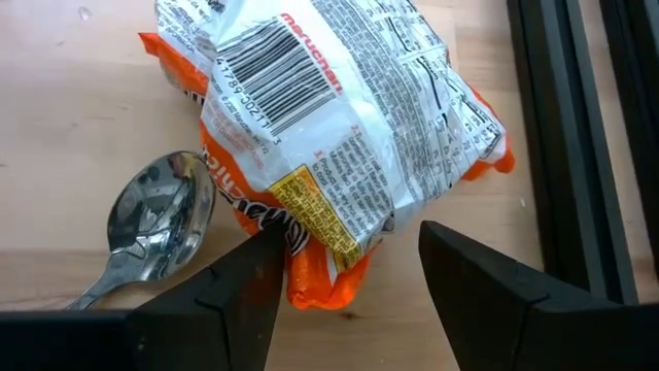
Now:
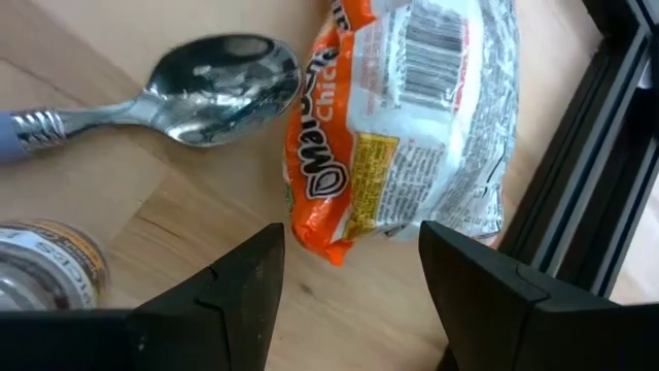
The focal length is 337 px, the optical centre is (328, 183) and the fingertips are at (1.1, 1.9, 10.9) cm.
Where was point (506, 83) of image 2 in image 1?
[375, 18]
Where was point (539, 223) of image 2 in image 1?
[540, 84]
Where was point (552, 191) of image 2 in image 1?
[530, 46]
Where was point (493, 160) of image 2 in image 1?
[424, 88]
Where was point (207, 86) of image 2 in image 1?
[138, 234]
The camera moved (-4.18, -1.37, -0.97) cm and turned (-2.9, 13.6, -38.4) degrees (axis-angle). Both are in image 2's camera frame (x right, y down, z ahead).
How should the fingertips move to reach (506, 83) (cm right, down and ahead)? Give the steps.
In image 1: (375, 18)
Lens distortion: small
Corrected for the turn = (375, 18) rotated by (2.9, -13.6, 38.4) degrees = (397, 44)
Parallax in x = 397 - 506 = -109 px
Pixels from centre = 397 - 328 = 69 px
Depth = (focal length · move right - pixels from centre · move ahead) / parallax = (337 · (-4.18) - 69 · (-0.97)) / (-109) = (-1408.66 - (-66.93)) / (-109) = -1341.73 / (-109) = 12.3 cm
Right of the camera = (x - centre x) · depth / focal length = (506 - 328) · 12.3 / 337 = 6.5 cm
Down from the camera = (y - centre y) · depth / focal length = (83 - 183) · 12.3 / 337 = -3.6 cm
Offset = (right, down, depth) - fingertips = (6.5, -3.6, 12.3) - (1.1, 1.9, 10.9) = (5.4, -5.5, 1.4) cm
Is that point where the fingertips would close? no
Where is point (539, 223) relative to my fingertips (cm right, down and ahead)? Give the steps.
In image 1: (540, 84)
Lens distortion: small
Corrected for the turn = (540, 84) rotated by (2.9, -13.6, 38.4) degrees = (465, 192)
Parallax in x = 465 - 539 = -74 px
Pixels from centre = 465 - 328 = 137 px
Depth = (focal length · move right - pixels from centre · move ahead) / parallax = (337 · (-4.18) - 137 · (-0.97)) / (-74) = (-1408.66 - (-132.89)) / (-74) = -1275.77 / (-74) = 17.2 cm
Right of the camera = (x - centre x) · depth / focal length = (539 - 328) · 17.2 / 337 = 10.8 cm
Down from the camera = (y - centre y) · depth / focal length = (223 - 183) · 17.2 / 337 = 2.0 cm
Offset = (right, down, depth) - fingertips = (10.8, 2.0, 17.2) - (1.1, 1.9, 10.9) = (9.7, 0.1, 6.3) cm
Is that point where the fingertips would close? no
